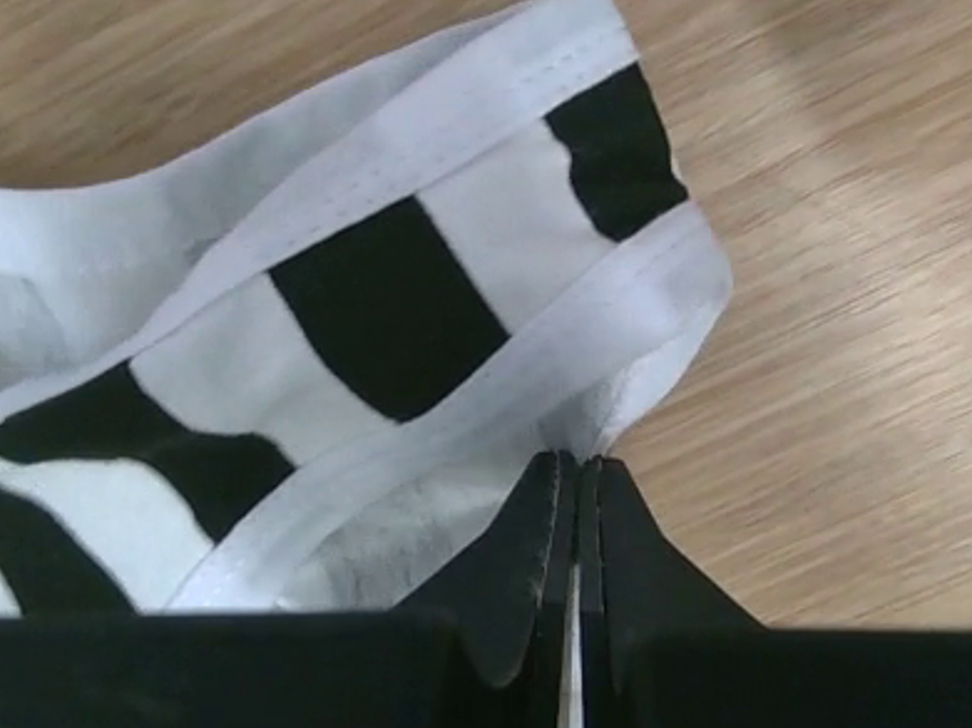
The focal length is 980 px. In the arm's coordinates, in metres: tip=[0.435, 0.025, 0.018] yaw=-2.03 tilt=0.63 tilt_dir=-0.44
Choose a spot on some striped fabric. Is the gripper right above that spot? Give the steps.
Striped fabric: at (456, 274)
Where the gripper would land: (577, 480)
Gap right in the image ~ -0.017 m
Gap up in the image ~ 0.033 m
Image right, in the arm's axes = (cos(yaw), sin(yaw)) = (cos(-2.03), sin(-2.03)) = (-0.443, -0.896)
Image up, in the arm's axes = (-sin(yaw), cos(yaw)) = (0.896, -0.443)
Move = gap right * image right + gap up * image up = -0.017 * (-0.443, -0.896) + 0.033 * (0.896, -0.443) = (0.037, 0.001) m
Goal = tip + move = (0.435, 0.025) + (0.037, 0.001) = (0.472, 0.026) m
Length of the move = sqrt(0.037**2 + 0.001**2) = 0.037 m
Lined up (within 0.02 m)? 0.037 >= 0.02, so no
